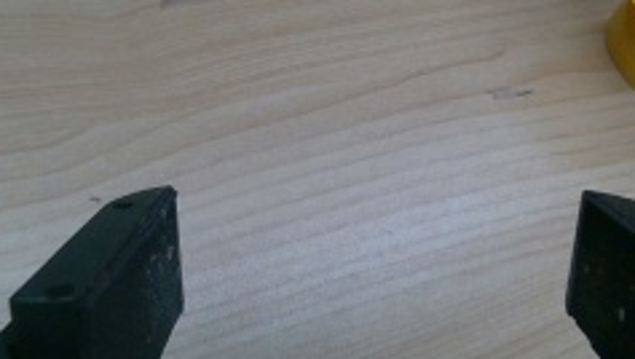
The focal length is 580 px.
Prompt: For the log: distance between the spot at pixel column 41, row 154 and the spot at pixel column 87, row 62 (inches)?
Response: 1.5 inches

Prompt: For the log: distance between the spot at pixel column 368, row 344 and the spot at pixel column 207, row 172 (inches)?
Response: 2.7 inches

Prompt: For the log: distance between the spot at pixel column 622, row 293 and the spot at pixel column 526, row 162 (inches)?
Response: 4.7 inches

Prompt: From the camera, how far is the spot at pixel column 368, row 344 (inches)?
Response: 6.1 inches

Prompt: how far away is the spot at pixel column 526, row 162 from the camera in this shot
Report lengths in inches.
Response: 7.9 inches

